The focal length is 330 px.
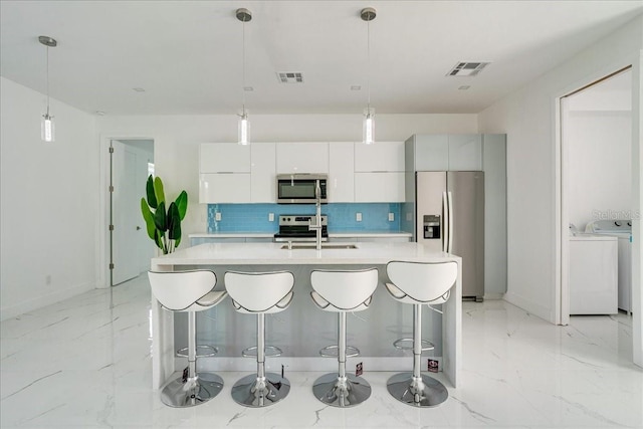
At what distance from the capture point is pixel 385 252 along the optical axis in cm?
254

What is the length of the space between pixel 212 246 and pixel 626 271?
4.57m

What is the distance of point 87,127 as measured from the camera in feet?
16.6

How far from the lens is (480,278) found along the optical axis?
14.6 feet

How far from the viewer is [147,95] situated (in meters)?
4.28

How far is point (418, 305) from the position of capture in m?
2.26

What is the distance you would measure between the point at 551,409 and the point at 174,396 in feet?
7.98

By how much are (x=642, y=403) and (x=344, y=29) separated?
3348 mm

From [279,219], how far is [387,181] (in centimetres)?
172

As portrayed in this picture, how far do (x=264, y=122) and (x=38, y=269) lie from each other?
355cm

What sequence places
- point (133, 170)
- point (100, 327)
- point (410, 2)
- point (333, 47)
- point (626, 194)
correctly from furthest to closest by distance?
point (133, 170) > point (626, 194) > point (100, 327) > point (333, 47) > point (410, 2)

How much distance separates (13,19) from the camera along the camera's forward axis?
2539 millimetres

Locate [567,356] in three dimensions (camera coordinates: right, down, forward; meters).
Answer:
(2.10, 1.21, 2.84)

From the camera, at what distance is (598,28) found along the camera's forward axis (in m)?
2.76

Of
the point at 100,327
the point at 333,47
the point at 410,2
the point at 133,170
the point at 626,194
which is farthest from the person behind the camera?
the point at 133,170

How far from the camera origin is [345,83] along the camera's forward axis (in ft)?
12.7

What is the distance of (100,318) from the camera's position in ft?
12.6

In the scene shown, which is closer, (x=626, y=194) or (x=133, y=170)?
(x=626, y=194)

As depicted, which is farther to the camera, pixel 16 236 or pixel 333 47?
pixel 16 236

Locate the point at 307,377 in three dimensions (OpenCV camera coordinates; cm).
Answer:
(-10, 122, 249)

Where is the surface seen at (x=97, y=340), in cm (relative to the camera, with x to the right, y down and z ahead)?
(-218, 122, 324)

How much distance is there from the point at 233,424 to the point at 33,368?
6.23 ft
